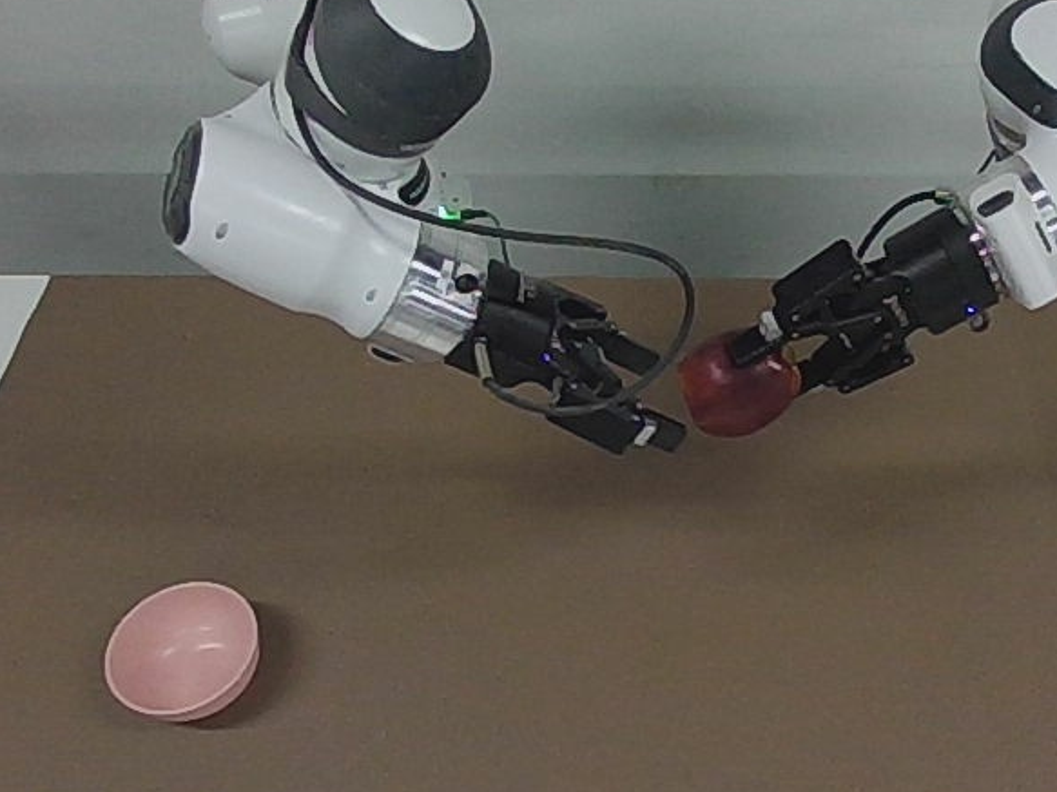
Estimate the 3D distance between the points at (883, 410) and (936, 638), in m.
0.262
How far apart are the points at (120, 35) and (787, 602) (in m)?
1.411
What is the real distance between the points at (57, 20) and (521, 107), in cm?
69.5
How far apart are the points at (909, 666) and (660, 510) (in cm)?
27.2
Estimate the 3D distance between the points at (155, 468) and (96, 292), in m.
0.268
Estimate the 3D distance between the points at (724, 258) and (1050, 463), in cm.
109.2
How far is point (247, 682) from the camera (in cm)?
93.3
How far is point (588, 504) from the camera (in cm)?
106.4
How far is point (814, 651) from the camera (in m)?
0.971
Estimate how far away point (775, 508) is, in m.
1.064
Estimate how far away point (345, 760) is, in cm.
90.7
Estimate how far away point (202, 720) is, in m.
0.917
